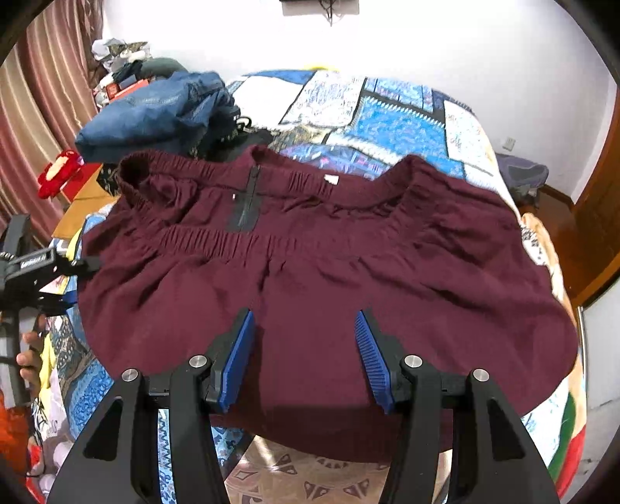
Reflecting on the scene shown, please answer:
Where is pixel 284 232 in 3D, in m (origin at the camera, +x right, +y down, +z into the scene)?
(-0.016, -0.023, 0.219)

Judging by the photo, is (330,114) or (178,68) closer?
(330,114)

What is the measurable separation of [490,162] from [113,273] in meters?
0.70

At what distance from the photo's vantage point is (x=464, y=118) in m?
0.46

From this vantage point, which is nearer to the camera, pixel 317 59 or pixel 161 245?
pixel 161 245

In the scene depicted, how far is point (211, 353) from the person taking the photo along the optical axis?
0.08 meters

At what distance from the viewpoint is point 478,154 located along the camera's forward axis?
0.41 m

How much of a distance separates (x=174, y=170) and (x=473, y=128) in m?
0.69

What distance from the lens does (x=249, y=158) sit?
0.835 feet

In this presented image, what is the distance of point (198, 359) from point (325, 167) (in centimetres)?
29.2

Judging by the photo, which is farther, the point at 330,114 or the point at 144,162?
the point at 330,114

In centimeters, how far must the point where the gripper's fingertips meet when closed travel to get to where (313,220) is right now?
12.3

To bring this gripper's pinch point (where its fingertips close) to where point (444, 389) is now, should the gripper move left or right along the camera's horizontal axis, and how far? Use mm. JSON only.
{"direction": "right", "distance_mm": 47}

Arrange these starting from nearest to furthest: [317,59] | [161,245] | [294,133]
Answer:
[161,245], [294,133], [317,59]

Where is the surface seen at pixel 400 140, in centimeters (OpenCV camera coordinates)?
(20.0, -24.0, 41.7)

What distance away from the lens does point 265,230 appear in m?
0.22

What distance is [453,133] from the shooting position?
0.44 meters

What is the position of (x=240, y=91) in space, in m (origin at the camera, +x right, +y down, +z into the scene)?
(-0.167, -0.446, 0.513)

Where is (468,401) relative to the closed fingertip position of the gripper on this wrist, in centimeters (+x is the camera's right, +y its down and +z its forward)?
(5.2, 0.9, -7.7)

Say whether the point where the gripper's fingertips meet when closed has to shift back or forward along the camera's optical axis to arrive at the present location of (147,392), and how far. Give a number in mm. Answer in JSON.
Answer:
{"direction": "back", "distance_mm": 70}

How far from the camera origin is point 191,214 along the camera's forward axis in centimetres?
22.8

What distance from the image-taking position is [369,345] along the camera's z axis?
9.0 cm

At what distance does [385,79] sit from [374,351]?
708 millimetres

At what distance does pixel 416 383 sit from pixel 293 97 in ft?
2.16

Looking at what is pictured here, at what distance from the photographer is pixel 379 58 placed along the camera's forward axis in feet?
2.99

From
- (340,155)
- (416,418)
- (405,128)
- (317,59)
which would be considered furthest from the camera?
(317,59)

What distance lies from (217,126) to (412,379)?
1.352ft
